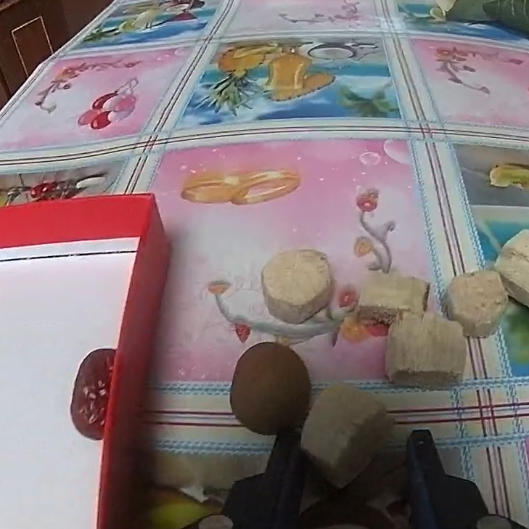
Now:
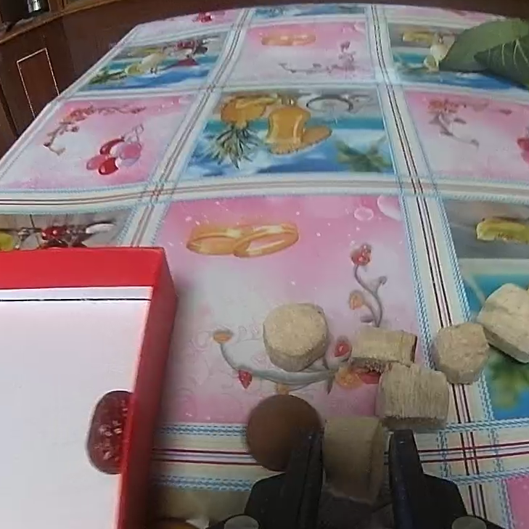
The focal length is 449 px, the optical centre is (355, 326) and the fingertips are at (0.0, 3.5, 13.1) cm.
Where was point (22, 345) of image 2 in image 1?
[8, 306]
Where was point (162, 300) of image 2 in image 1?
[152, 250]
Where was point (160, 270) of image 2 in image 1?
[150, 218]
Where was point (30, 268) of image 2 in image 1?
[16, 224]
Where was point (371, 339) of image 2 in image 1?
[380, 287]
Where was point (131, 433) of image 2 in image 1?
[116, 393]
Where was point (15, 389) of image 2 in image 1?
[0, 353]
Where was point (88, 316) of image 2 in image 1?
[76, 271]
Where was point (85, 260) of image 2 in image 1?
[72, 212]
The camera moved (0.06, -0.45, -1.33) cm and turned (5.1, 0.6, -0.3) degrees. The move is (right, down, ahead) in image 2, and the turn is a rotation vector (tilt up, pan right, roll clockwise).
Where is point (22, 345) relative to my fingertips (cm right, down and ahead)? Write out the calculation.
Match in image 1: (8, 306)
Lens distortion: too large to triangulate
Estimated depth ≈ 15.3 cm
Right of the camera ≈ -14.2 cm
Down from the camera ≈ 0.8 cm
Offset = (right, down, depth) − fingertips = (-14.2, 0.8, 15.3) − (0.0, 3.5, 13.1) = (-14.2, -2.7, 2.2) cm
Would the fingertips close on that exact spot? no
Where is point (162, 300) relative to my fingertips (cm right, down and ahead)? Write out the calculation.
Match in image 1: (152, 250)
Lens distortion: too large to triangulate
Estimated depth ≈ 15.5 cm
Right of the camera ≈ -7.1 cm
Down from the camera ≈ -0.9 cm
Offset = (right, down, depth) − fingertips = (-7.1, -0.9, 15.5) − (0.0, 3.5, 13.1) = (-7.1, -4.4, 2.4) cm
Would the fingertips close on that exact spot? no
